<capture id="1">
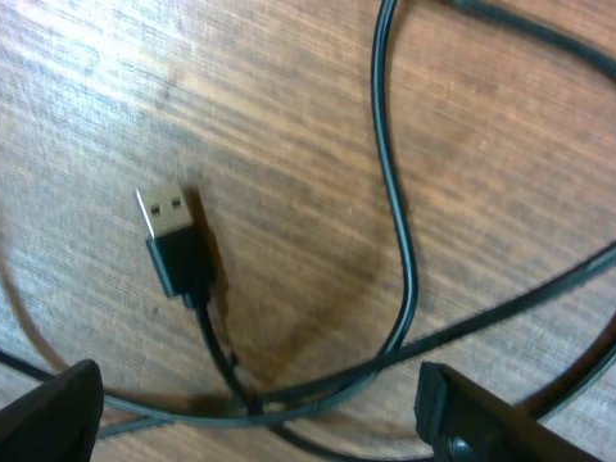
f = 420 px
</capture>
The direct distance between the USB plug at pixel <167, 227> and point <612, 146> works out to 0.115 m.
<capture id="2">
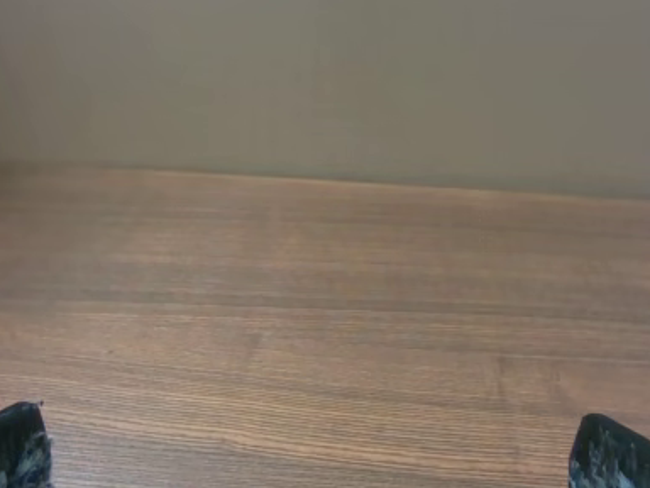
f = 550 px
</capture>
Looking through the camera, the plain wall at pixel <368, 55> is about 0.570 m away.
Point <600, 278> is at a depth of 0.461 m.
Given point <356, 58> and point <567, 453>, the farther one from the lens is point <356, 58>.
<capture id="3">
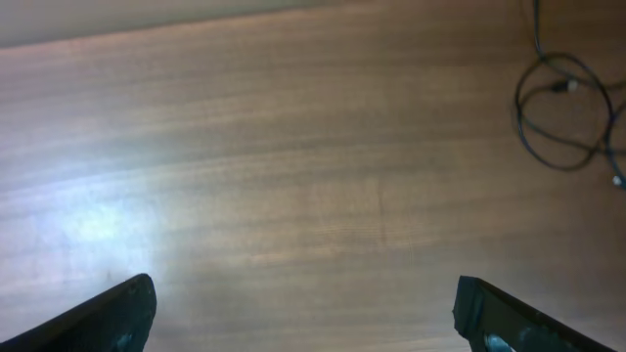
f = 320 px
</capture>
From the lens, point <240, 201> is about 0.440 m away.
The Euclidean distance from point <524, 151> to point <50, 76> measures 0.722 m.
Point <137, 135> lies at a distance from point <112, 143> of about 0.037 m.
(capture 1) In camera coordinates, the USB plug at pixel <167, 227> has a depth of 0.113 m.
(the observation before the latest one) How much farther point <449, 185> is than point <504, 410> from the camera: 0.298 m.
